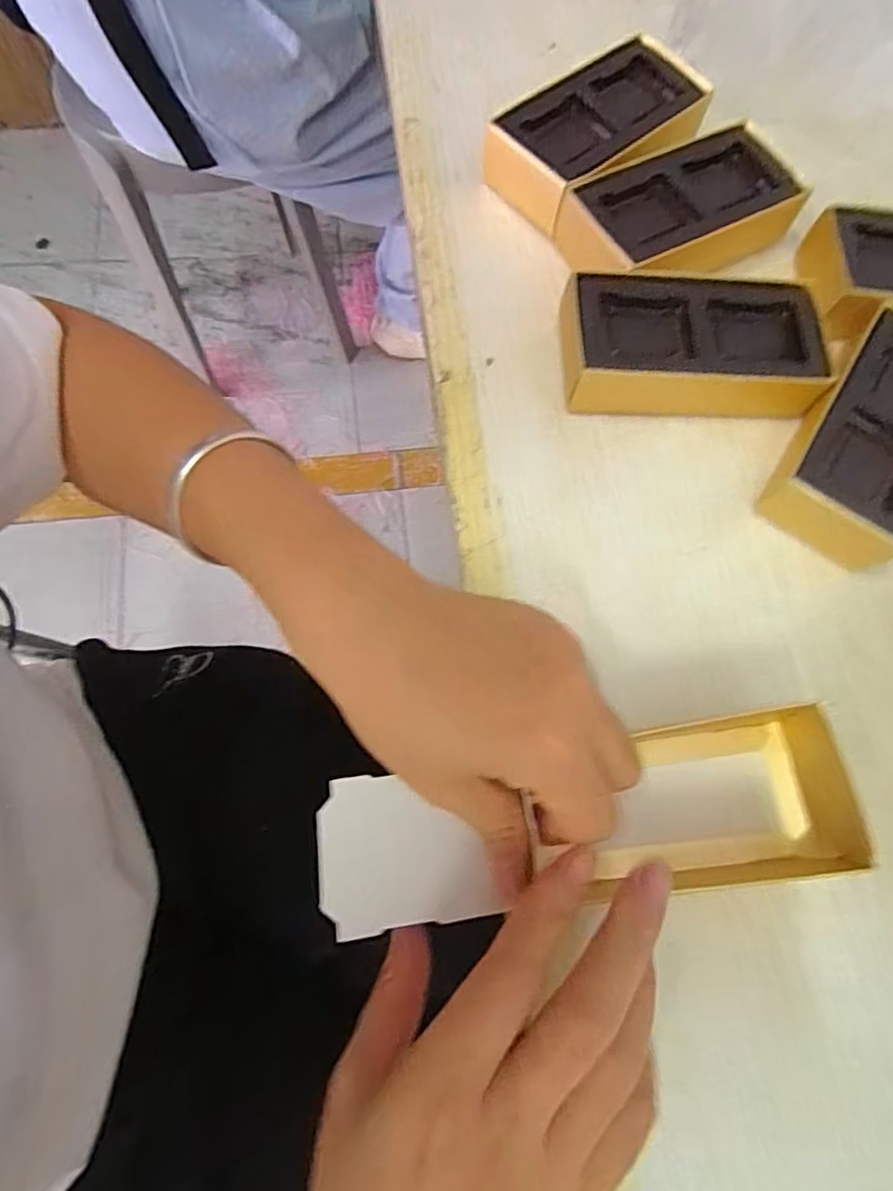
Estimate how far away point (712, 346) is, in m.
0.264
